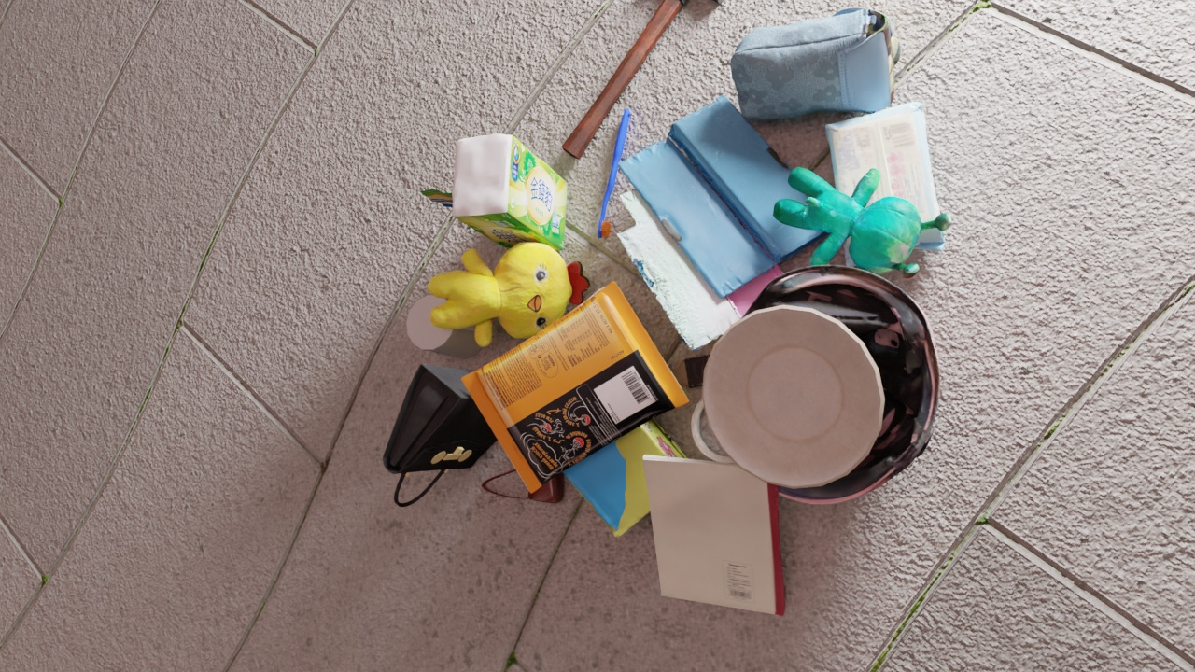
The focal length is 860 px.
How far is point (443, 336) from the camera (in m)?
1.137
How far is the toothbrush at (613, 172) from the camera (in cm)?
116.0
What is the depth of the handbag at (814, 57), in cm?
103.3
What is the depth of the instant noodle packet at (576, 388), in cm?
99.6
